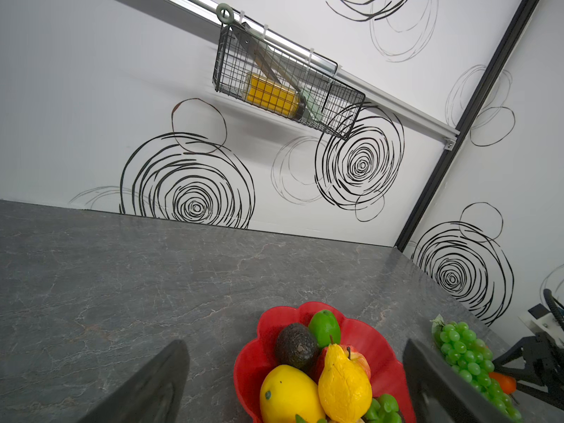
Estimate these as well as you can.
Operator: Work out how far pixel (554, 58) is from the camera's viewpoint. A rough figure will do.
Robot: Along the camera's viewing axis, pixel (554, 58) is 59 cm out.
Operator: Work out how far pixel (87, 101) is from the camera's viewpoint. A rough figure will do.
Robot: Along the camera's viewing axis, pixel (87, 101) is 50 cm out.
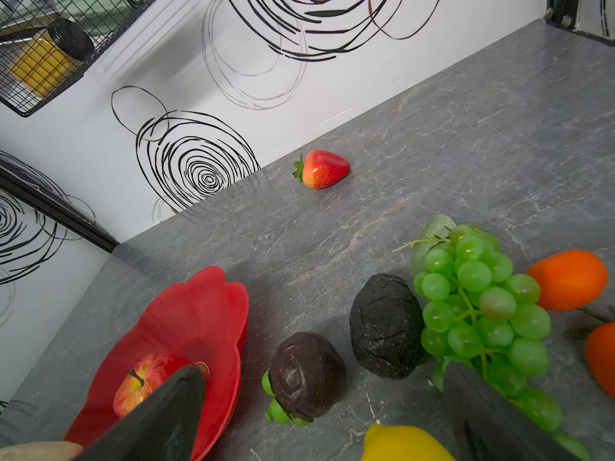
Operator: Work out how far pixel (59, 251) is from the camera's viewpoint. A rough figure will do.
Robot: Along the camera's viewing axis, pixel (59, 251) is 76 cm out.
Operator: Work out how far pixel (84, 378) is from the camera's viewpoint. A rough figure will do.
Robot: Along the camera's viewing axis, pixel (84, 378) is 46 cm out.
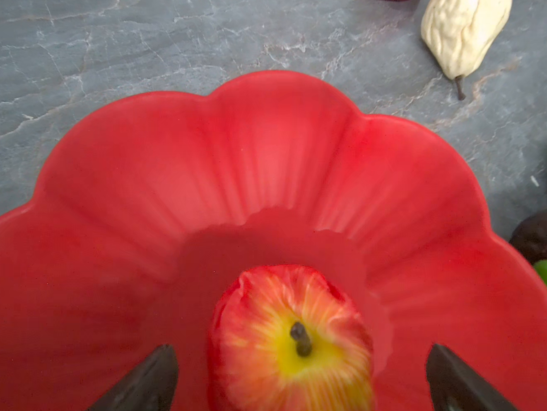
Operator: Work out how far pixel (444, 308) is from the camera's viewpoint. A rough figure will do.
Robot: Along the camera's viewing axis, pixel (444, 308) is 14 cm out.
Operator: Work out how far pixel (89, 111) is from the camera's viewpoint. A rough figure will do.
Robot: Along the camera's viewing axis, pixel (89, 111) is 21 cm out.
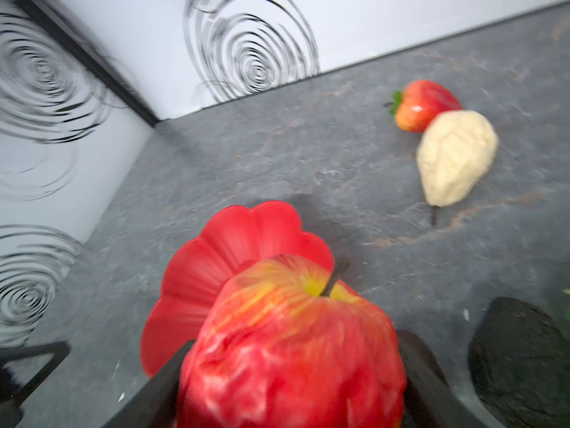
Operator: Work out how far pixel (170, 370) is from the camera's viewpoint. A rough figure will do.
Robot: Along the camera's viewing axis, pixel (170, 370) is 7 cm out.
Operator: Work out how far pixel (118, 66) is from the camera's viewpoint. A rough figure will do.
Robot: Along the camera's viewing axis, pixel (118, 66) is 69 cm out.
